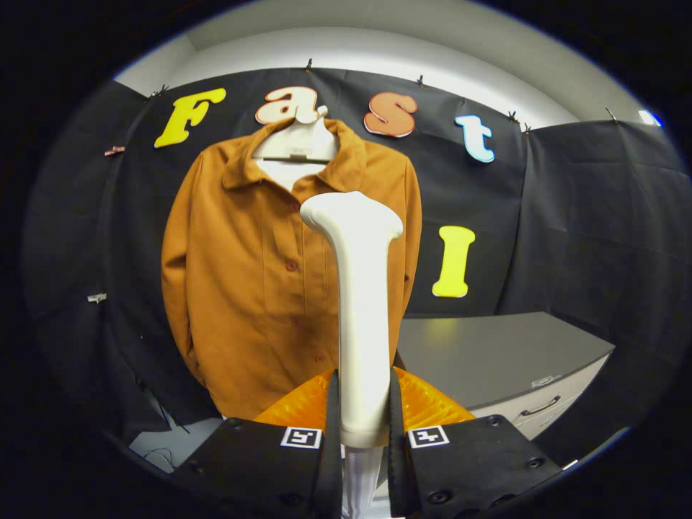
Q: What distance is the orange shirt at pixel (260, 281) from the camera at?
A: 0.693 meters B: 0.352 meters
A: B
Q: The steamer at pixel (359, 303) and pixel (192, 198): which of them is farther from the lens?
A: the steamer at pixel (359, 303) B: pixel (192, 198)
A: B
Q: If I'm looking through this camera, how far away is pixel (411, 344)?
A: 0.395 meters B: 0.801 meters
A: A
Q: Tell me the distance between pixel (373, 378) and the orange shirt at pixel (260, 281).
A: 0.608 meters B: 0.417 meters C: 0.196 meters D: 0.286 meters
A: D
Q: Pixel (554, 333) vs pixel (373, 378): how much deeper into the scene is the first?
A: 0.264 meters B: 0.091 meters C: 0.155 meters
A: A
Q: Estimate, in the real 3D scene, the distance from pixel (554, 333) to pixel (192, 198).
A: 1.180 meters B: 0.829 meters
A: B
Q: How far is pixel (267, 229) from where the picture was taken?
A: 0.535 meters B: 0.347 meters
A: B
Q: i need the depth for pixel (303, 151)
A: 0.352 meters B: 0.730 meters
A: A
